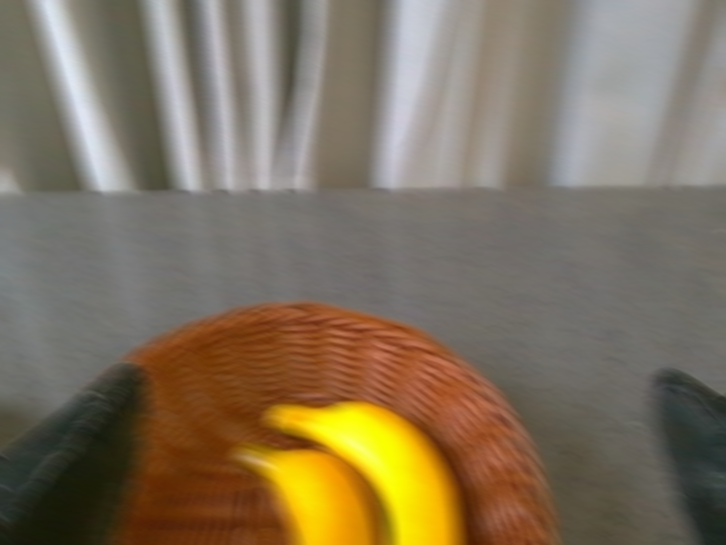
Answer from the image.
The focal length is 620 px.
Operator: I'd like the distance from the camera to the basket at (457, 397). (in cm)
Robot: About 33.2 centimeters
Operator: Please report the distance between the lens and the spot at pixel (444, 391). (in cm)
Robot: About 33.9 centimeters
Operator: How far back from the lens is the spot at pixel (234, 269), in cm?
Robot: About 53.4 centimeters
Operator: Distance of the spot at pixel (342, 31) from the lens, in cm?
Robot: About 55.3 centimeters
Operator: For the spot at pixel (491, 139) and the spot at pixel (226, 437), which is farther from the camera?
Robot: The spot at pixel (491, 139)
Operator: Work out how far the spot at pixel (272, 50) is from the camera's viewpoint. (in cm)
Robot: About 54.6 centimeters
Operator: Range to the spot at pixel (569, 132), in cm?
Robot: About 61.1 centimeters
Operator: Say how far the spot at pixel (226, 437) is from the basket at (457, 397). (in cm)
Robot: About 13.7 centimeters
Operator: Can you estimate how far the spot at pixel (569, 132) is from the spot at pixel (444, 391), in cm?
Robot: About 37.7 centimeters
